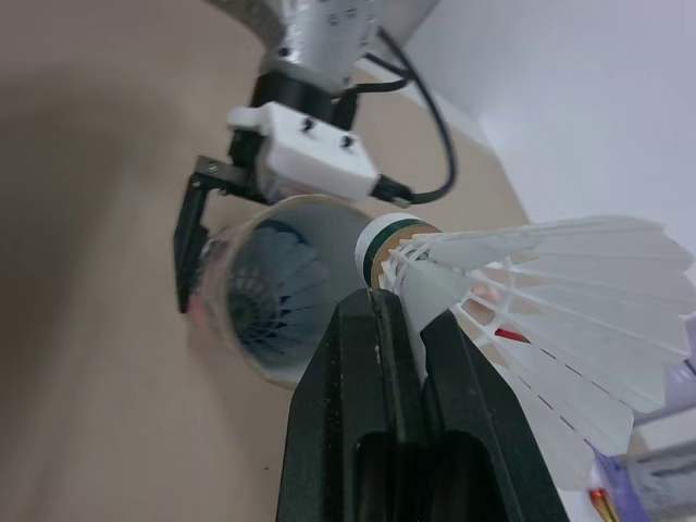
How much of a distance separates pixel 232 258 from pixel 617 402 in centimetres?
11.3

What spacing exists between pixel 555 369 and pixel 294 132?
0.129 meters

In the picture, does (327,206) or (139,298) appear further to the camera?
(139,298)

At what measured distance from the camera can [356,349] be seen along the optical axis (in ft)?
0.218

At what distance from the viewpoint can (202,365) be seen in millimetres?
245

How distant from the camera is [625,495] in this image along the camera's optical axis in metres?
0.360

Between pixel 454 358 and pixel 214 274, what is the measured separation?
11.2cm

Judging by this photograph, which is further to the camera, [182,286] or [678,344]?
[182,286]

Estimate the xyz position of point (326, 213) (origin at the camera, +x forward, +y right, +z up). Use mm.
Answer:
(176, -9, 20)

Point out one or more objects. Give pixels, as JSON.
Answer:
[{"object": "inner shuttlecock", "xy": [272, 293]}]

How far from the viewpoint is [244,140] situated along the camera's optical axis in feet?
0.729

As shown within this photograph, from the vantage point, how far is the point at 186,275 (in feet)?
0.719

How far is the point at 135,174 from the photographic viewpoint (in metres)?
0.289

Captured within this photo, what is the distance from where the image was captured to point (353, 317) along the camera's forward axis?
73mm

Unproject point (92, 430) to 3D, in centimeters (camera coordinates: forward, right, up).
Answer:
(19.4, -11.7, -7.6)

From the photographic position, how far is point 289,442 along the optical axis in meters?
0.060

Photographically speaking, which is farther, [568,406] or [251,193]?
[251,193]

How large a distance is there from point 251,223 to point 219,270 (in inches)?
0.78
